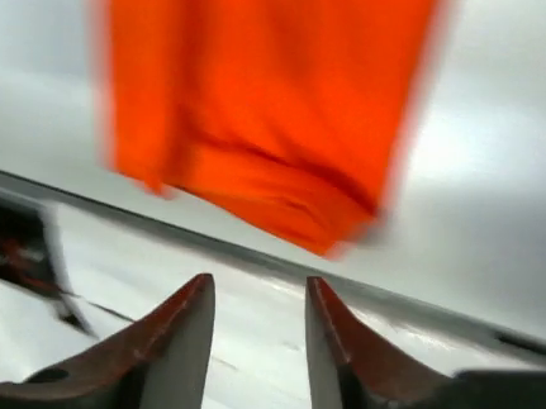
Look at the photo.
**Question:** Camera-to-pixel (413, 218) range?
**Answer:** Approximately 246mm.

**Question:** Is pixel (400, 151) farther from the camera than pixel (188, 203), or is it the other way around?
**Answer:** Pixel (188, 203).

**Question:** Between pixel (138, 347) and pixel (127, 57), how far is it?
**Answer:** Approximately 252mm.

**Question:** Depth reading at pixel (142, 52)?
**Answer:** Approximately 293mm.

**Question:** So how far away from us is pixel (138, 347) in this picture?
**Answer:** Approximately 89mm.

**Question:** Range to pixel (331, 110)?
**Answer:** Approximately 243mm.

